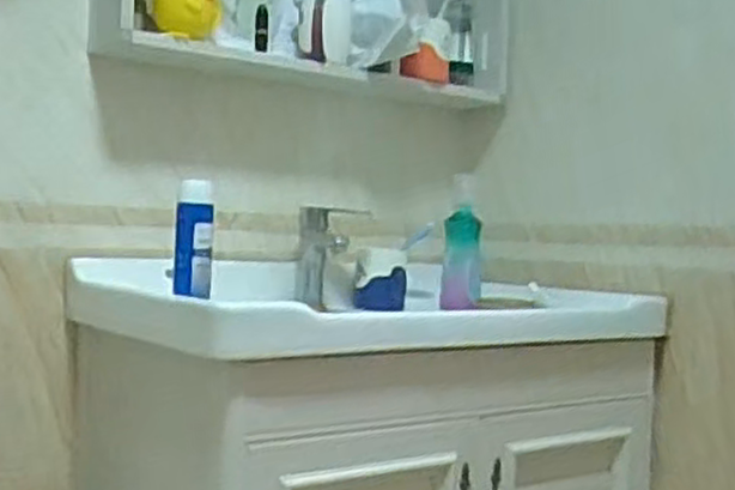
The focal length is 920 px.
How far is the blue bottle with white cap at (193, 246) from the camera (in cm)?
112.1
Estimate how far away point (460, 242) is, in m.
1.445
